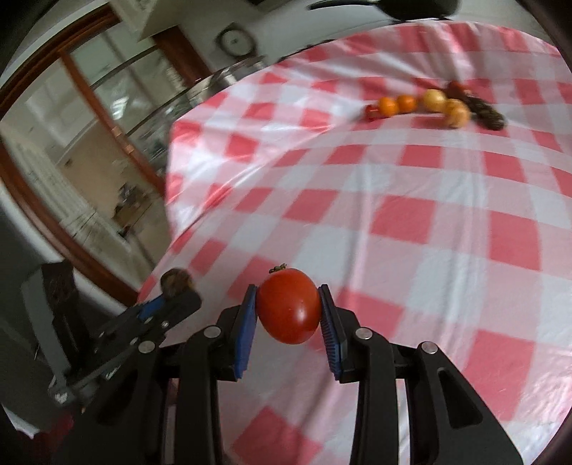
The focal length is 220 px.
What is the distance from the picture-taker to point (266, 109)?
1.293ft

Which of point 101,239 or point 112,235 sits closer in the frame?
point 101,239

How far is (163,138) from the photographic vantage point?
1.257m

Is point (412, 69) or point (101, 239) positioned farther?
point (101, 239)

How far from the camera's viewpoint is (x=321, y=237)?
218 mm

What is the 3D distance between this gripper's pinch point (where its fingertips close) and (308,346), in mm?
52

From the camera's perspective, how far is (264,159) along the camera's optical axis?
41.1cm

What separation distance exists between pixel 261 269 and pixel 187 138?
0.301 m

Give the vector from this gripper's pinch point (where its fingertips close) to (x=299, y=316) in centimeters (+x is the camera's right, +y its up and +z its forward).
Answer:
(0.5, -0.1, -3.0)

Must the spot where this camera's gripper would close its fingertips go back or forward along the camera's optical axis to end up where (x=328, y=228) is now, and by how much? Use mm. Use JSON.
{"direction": "forward", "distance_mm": 92}

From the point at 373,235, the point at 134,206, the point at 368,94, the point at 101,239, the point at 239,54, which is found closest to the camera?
the point at 373,235

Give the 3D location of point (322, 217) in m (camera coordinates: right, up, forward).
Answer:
(0.038, 0.022, 0.237)

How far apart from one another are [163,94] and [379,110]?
1589mm

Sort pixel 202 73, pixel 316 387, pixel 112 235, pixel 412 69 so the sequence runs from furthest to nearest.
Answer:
pixel 112 235, pixel 202 73, pixel 412 69, pixel 316 387

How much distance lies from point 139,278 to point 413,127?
101.50 inches

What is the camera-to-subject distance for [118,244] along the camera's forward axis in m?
2.442

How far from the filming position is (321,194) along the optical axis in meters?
0.264

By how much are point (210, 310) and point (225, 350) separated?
0.170 meters

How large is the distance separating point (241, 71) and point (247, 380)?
1.230 metres

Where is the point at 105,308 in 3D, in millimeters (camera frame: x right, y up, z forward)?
(-1205, -468, 1037)

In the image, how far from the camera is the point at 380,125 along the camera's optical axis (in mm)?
322

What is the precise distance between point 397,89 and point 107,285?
172.4cm

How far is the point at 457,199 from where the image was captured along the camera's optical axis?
0.164 metres

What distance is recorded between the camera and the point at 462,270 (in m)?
0.125

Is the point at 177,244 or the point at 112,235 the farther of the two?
the point at 112,235

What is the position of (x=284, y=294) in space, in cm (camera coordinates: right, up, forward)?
(-0.1, -2.7, 10.4)

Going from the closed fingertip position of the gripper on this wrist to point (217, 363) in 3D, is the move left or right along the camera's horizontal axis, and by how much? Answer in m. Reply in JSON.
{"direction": "left", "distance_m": 0.025}
